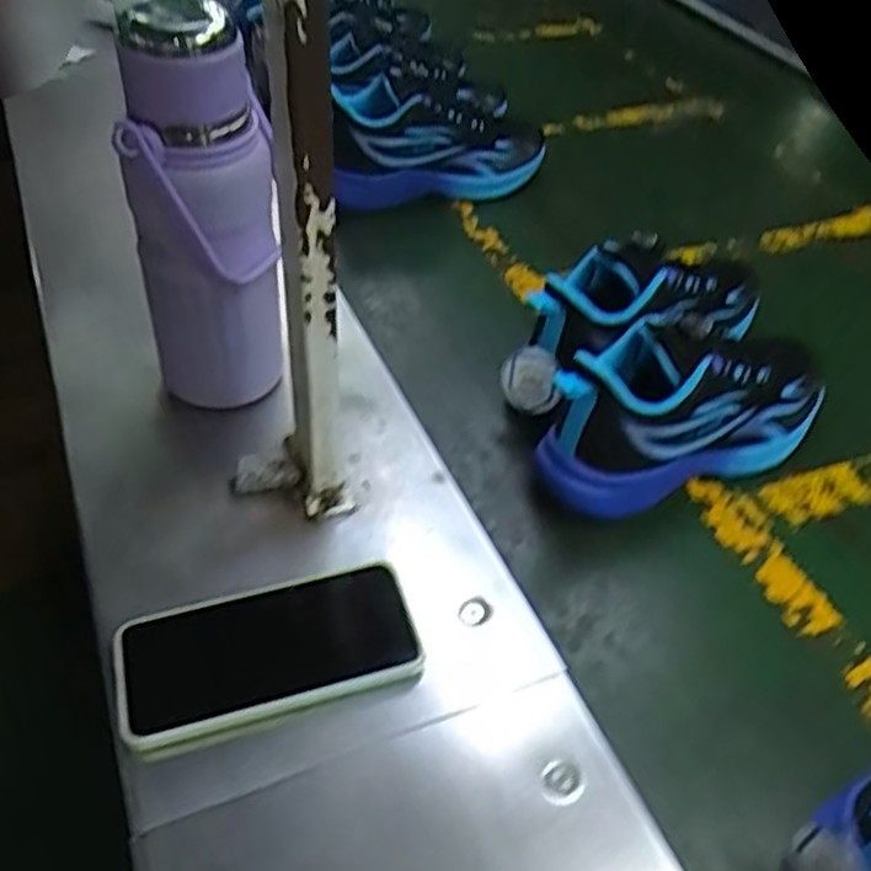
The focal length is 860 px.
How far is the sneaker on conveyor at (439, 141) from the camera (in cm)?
88.9
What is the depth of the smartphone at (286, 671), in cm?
48.6
